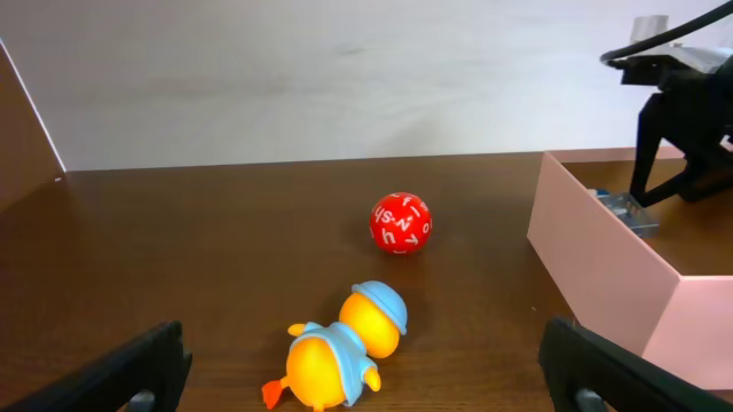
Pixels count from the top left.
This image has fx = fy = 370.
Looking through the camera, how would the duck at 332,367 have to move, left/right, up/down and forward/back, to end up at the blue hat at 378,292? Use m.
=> Right: 0.031 metres; up: 0.037 metres; forward: 0.050 metres.
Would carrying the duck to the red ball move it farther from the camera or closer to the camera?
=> Farther.
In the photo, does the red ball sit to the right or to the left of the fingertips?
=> Right.
